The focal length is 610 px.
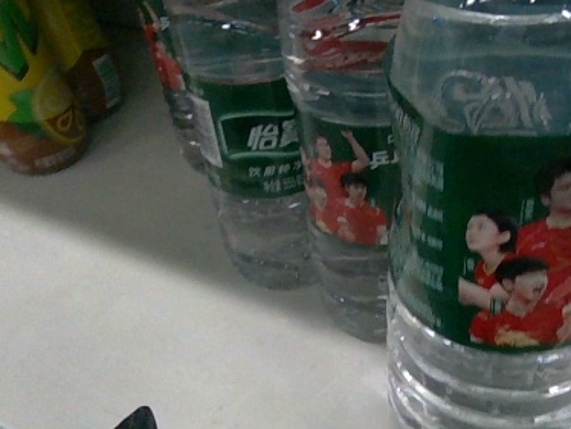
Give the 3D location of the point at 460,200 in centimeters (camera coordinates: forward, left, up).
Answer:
(10.8, -3.1, 0.2)

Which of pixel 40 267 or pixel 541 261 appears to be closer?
pixel 541 261

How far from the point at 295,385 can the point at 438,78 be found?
0.612 ft

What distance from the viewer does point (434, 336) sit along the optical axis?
135 millimetres

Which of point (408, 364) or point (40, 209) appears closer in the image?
point (408, 364)

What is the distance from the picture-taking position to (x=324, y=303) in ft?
0.938

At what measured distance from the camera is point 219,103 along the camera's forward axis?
25.2cm

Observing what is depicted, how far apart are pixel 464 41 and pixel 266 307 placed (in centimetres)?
21.9

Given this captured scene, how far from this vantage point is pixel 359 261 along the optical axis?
24.3 centimetres

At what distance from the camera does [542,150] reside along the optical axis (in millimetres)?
98

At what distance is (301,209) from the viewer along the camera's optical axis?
0.278 meters

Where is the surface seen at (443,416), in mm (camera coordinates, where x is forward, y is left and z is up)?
(152, -41, -53)

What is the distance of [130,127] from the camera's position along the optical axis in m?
0.470

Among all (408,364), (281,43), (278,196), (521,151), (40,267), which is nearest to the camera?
(521,151)

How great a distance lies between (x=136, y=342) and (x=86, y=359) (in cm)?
2.4

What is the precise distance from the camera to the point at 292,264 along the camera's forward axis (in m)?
0.301
